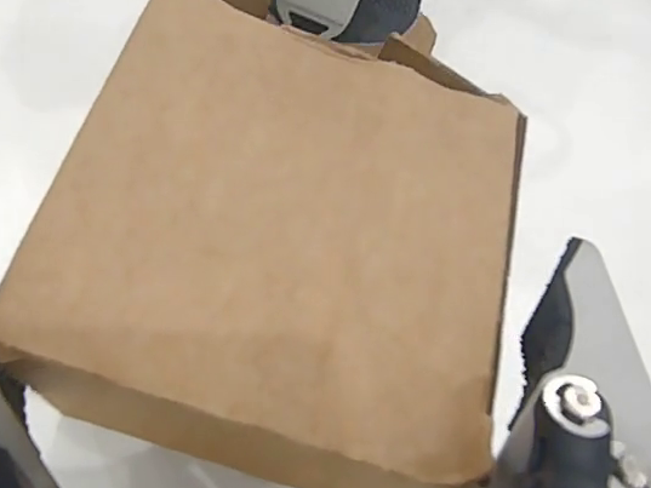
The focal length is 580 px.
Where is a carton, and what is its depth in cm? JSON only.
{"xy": [266, 250], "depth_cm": 9.6}
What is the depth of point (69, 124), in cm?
19.2
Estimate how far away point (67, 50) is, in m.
0.20
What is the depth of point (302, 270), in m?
0.10
